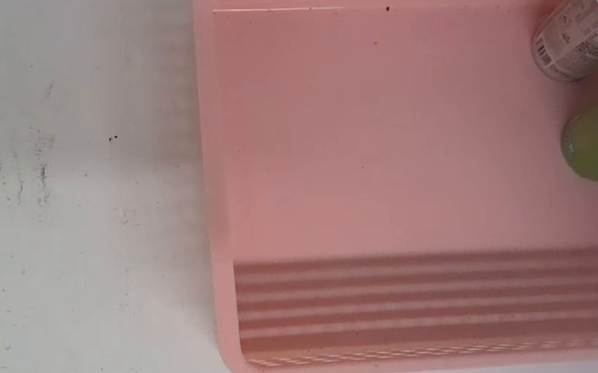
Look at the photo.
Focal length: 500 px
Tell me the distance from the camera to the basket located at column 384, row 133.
38.8 centimetres

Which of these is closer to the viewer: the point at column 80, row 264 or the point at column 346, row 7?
the point at column 80, row 264

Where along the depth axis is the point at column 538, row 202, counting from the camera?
40.6 centimetres

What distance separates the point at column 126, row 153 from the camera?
32.9 centimetres

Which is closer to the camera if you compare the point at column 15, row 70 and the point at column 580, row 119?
the point at column 15, row 70

